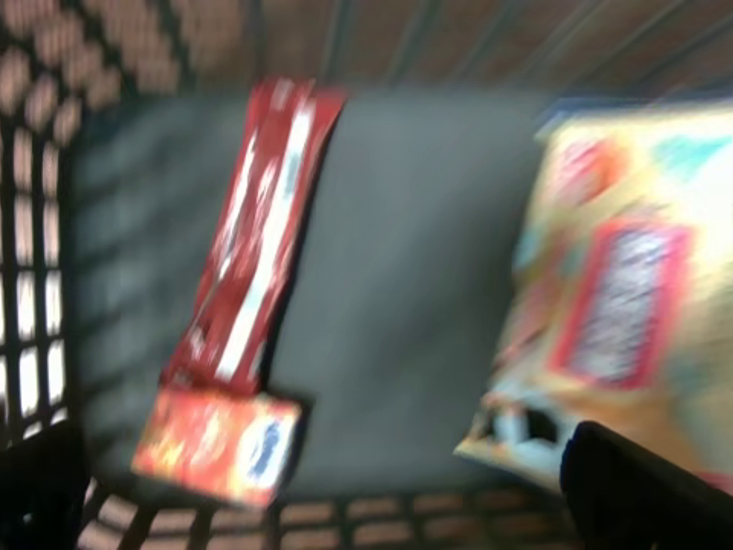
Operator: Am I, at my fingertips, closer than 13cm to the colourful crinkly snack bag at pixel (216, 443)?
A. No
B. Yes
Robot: A
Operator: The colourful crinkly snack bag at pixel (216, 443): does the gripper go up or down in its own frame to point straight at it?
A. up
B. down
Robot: B
